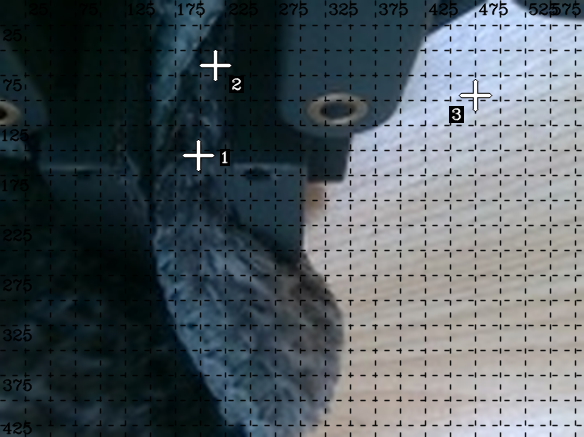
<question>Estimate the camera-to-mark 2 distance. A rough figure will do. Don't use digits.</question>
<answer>four inches</answer>
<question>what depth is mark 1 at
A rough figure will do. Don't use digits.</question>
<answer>four inches</answer>
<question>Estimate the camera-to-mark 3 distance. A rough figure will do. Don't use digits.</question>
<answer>six inches</answer>
